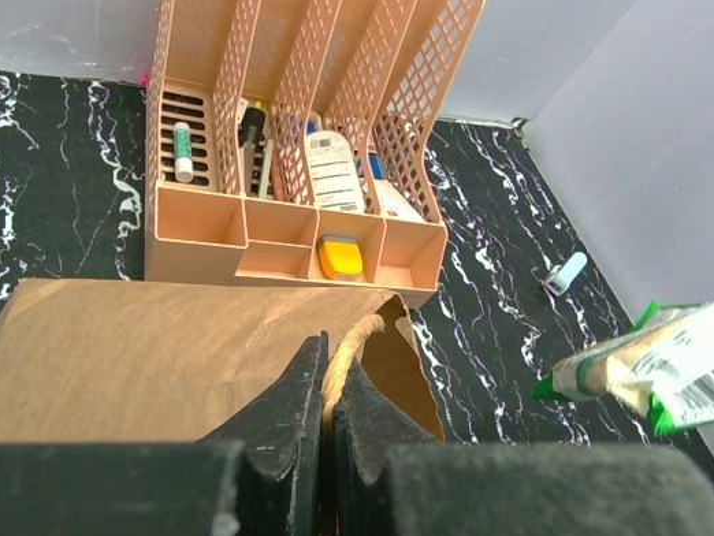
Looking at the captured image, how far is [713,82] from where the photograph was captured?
0.79 m

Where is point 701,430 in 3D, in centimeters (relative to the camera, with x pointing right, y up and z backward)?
(48.8, -23.0, -76.5)

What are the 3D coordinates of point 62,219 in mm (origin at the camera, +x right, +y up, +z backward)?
(-299, 49, -530)

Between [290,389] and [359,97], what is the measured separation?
0.65 meters

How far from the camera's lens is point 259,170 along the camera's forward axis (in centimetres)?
67.3

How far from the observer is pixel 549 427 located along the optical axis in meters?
0.65

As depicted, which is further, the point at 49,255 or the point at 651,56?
the point at 651,56

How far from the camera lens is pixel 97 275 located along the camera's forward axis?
0.51 metres

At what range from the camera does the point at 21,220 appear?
51.0 centimetres

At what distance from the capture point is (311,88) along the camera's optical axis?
0.60 meters

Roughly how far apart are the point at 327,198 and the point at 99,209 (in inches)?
9.87

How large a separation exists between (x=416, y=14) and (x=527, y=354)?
45.3 centimetres

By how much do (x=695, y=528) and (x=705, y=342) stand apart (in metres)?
0.43

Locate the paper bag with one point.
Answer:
(114, 365)

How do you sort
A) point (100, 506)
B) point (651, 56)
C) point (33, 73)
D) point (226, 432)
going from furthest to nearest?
point (651, 56) → point (33, 73) → point (226, 432) → point (100, 506)

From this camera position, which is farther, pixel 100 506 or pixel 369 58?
pixel 369 58

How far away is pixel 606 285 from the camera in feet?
2.84

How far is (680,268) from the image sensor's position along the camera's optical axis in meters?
0.82
